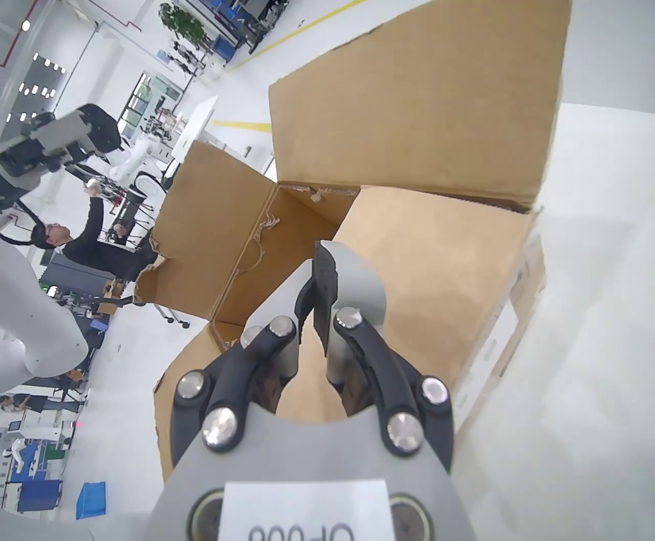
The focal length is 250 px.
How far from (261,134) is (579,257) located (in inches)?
113.44

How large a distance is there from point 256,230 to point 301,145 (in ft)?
0.471

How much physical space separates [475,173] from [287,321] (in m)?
0.135

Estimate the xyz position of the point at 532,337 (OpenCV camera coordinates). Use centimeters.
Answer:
(20.7, 7.4, 22.6)

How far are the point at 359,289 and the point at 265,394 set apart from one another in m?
0.049

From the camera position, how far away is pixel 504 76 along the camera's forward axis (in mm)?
116

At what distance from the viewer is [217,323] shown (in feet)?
1.187

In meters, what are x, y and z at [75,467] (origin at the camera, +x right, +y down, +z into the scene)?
(-3.513, 2.953, 3.115)

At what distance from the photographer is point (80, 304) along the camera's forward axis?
415.7 centimetres

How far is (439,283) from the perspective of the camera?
0.145 m

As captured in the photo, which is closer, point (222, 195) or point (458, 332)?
point (458, 332)

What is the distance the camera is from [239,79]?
412.9 centimetres

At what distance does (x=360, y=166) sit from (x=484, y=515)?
0.340 metres

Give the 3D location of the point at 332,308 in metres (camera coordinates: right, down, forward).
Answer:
(0.005, 0.018, 0.095)

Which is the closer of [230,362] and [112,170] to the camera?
[230,362]

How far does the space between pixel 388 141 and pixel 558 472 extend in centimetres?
30.8

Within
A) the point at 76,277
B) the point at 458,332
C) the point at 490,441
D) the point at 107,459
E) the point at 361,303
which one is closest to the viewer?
the point at 361,303

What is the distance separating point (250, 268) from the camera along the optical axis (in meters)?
0.372

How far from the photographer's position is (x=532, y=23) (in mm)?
101

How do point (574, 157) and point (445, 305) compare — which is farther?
point (574, 157)

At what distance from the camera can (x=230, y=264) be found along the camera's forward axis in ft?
1.172

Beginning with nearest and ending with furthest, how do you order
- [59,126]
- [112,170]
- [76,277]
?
[59,126], [112,170], [76,277]

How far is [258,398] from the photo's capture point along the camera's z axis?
0.231 ft
